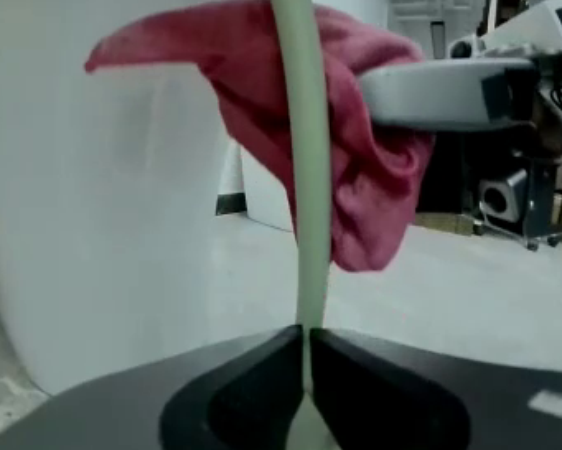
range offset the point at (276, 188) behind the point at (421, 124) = 32.0 inches.
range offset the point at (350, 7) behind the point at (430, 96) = 58.1 inches.
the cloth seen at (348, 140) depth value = 3.5 inches.
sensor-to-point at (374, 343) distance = 3.6 inches.
